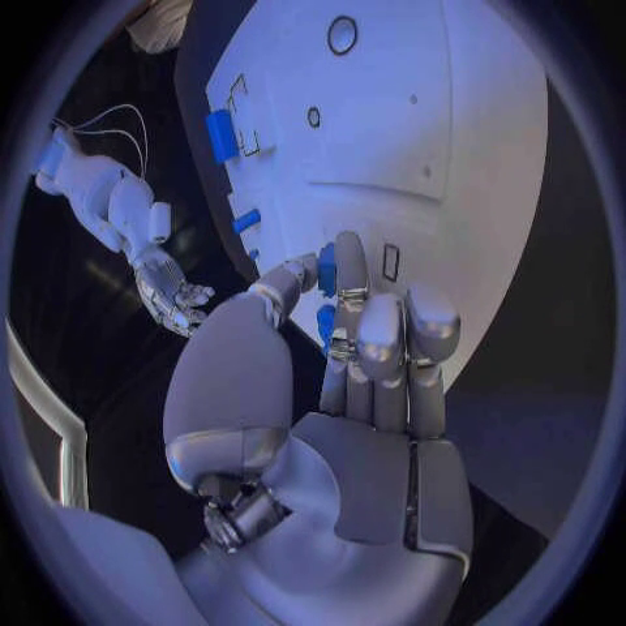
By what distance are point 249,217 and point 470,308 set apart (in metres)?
0.238

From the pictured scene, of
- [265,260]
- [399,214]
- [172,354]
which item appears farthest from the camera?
[172,354]

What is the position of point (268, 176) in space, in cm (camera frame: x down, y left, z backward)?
(-12.5, 5.4, -17.4)

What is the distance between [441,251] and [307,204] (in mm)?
117

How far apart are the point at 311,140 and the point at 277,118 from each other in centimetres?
5.1

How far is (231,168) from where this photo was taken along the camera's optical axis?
225mm

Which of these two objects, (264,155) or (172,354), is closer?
(264,155)

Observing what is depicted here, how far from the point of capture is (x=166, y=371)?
29.19 inches

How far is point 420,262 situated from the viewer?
0.104 m

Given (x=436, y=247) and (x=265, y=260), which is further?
(x=265, y=260)

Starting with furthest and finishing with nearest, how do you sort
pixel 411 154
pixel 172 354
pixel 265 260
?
pixel 172 354, pixel 265 260, pixel 411 154

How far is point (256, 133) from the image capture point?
0.130 meters

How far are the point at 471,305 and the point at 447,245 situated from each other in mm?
36

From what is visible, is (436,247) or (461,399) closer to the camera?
(436,247)

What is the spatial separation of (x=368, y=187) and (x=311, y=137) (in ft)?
0.183

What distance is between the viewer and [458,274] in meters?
0.088

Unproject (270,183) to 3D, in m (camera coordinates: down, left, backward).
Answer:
(-0.119, 0.051, -0.177)

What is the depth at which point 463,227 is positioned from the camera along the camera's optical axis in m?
0.074

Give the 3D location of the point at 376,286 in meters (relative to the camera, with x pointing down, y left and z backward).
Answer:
(-0.018, -0.048, -0.137)

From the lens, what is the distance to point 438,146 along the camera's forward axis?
6.1cm

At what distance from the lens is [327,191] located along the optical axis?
0.425ft

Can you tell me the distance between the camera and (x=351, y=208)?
12.2cm

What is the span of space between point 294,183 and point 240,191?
0.135 m
